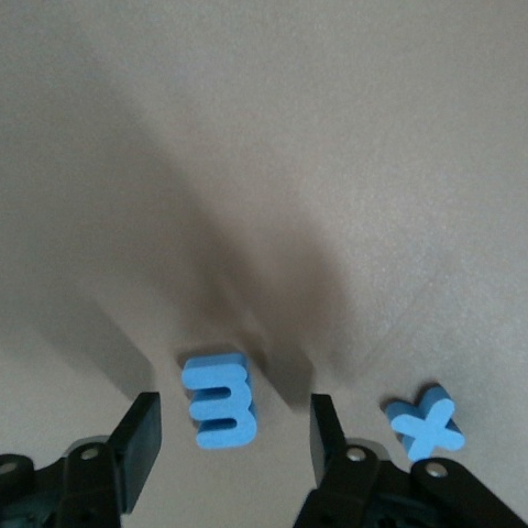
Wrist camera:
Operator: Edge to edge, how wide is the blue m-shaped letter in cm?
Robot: 2.3
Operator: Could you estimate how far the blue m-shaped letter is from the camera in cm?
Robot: 15.7
